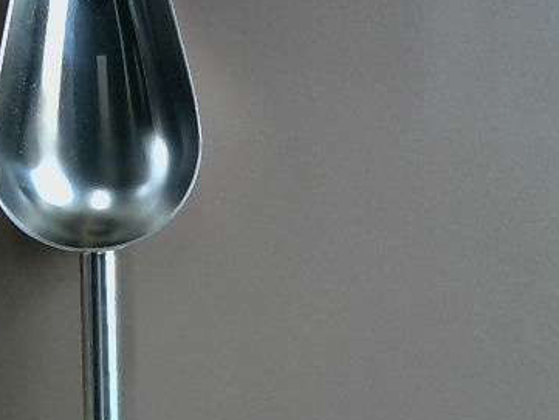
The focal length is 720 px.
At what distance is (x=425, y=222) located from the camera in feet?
1.210

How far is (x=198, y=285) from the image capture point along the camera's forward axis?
36.0 centimetres

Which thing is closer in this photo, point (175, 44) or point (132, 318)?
point (175, 44)

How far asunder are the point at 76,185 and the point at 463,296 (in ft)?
0.656

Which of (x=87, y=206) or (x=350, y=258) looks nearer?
(x=87, y=206)

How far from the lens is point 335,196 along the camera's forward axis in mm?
363

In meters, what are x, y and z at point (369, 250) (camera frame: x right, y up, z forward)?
(0.045, -0.020, 0.367)

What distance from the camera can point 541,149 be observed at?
0.371m

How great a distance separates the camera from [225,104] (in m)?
0.354

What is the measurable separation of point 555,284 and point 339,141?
130mm

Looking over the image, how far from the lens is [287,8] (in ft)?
1.159

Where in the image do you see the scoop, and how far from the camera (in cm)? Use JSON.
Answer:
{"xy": [93, 132], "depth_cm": 32.9}

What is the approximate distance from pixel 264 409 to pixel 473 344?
0.111 meters

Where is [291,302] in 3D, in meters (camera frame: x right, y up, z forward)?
(0.006, -0.047, 0.365)

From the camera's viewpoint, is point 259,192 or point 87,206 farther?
point 259,192

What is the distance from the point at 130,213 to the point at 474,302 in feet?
0.587

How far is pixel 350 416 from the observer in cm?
37.3

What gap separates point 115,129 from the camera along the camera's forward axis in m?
0.331
